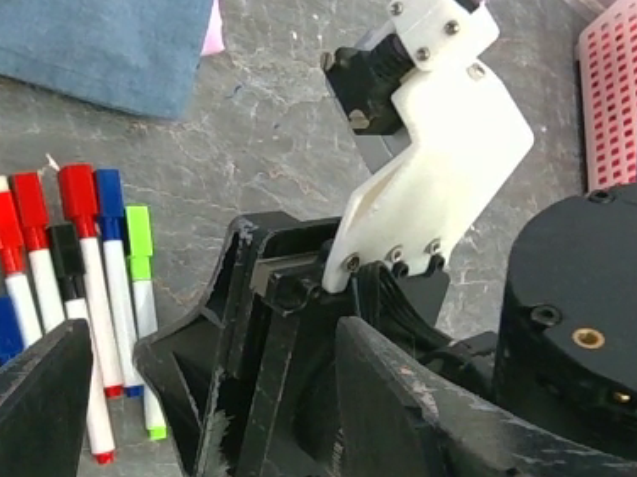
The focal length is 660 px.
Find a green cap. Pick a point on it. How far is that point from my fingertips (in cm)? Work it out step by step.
Where the fingertips would meet: pixel (211, 334), depth ≈ 14.9 cm
Green cap: pixel (138, 217), depth ≈ 30.8 cm
Ahead = object depth - fingertip depth = 30.8 - 14.9 = 15.9 cm
Right of the fingertips ≈ -3.7 cm
Down from the fingertips ≈ -3.4 cm
Distance = √(ahead² + right² + down²) = √(15.9² + (-3.7)² + (-3.4)²) = 16.7 cm
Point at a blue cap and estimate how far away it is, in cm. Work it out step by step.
Position in the image: (107, 178)
Edge pixels: (108, 170), (114, 239)
Size in pixels = √((114 - 108)² + (239 - 170)²) = 69 px
Actual size ≈ 3.2 cm
Depth = focal length × actual size / size in pixels = 660 × 3.2 / 69 = 30.6 cm
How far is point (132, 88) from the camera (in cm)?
31.3
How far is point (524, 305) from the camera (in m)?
0.11
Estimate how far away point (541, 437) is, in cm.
8.3
